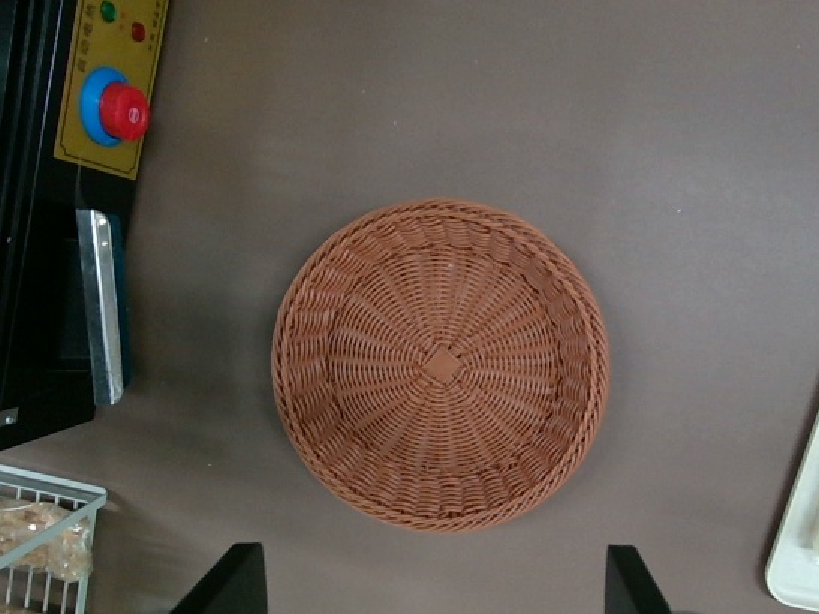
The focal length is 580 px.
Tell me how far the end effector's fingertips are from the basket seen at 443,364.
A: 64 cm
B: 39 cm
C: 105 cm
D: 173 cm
B
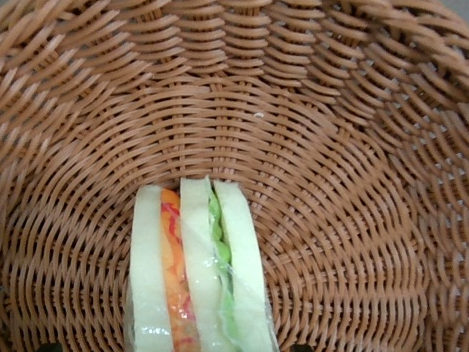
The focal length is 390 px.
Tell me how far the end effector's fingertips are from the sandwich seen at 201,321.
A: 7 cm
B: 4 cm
B
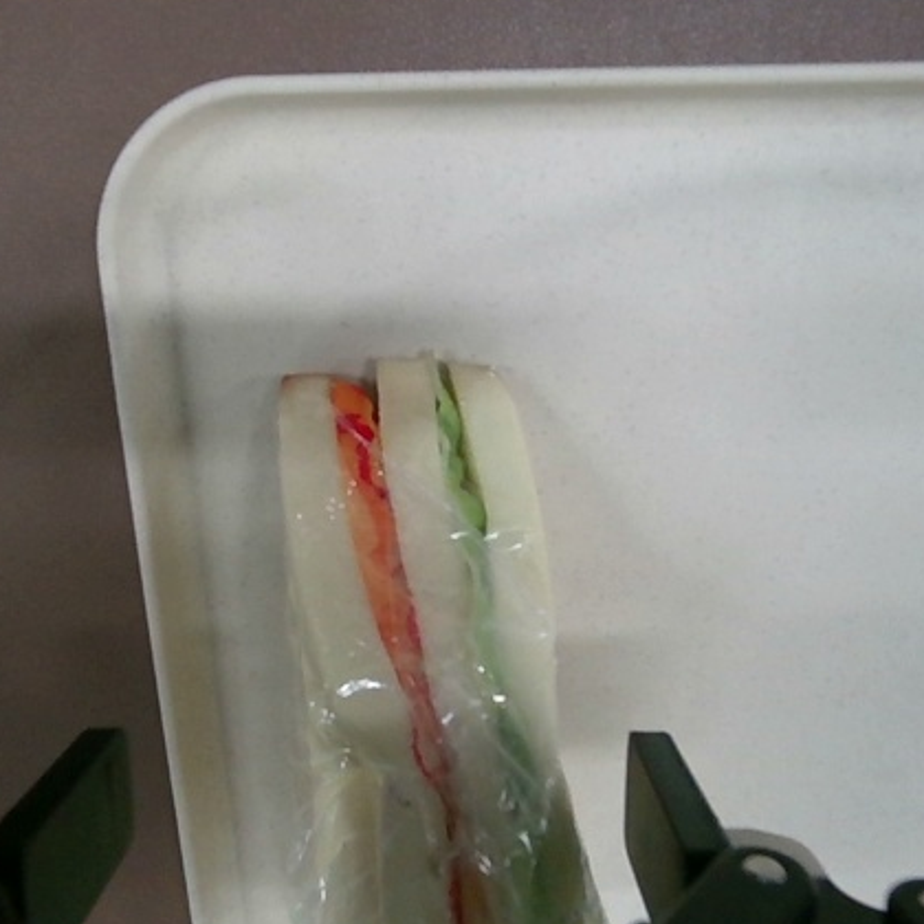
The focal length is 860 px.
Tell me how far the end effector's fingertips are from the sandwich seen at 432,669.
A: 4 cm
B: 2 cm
B
